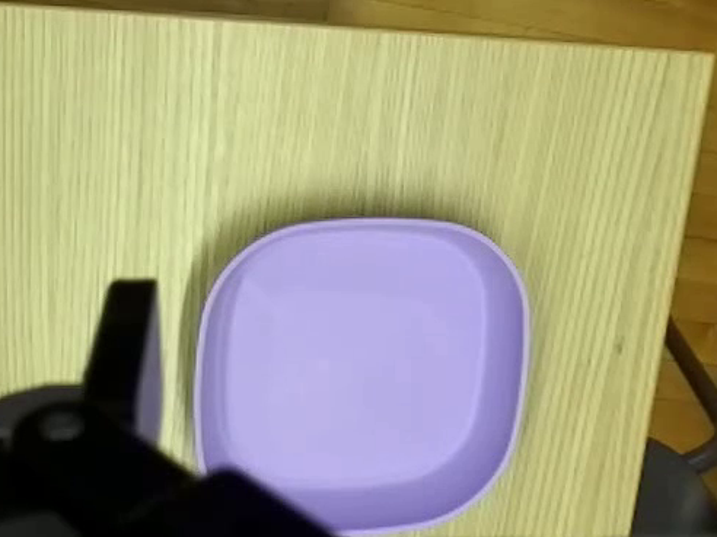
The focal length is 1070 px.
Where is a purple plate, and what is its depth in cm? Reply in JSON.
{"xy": [362, 341], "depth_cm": 60.3}
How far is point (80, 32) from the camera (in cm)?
53.3
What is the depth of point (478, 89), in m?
0.574
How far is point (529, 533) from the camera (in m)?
0.654
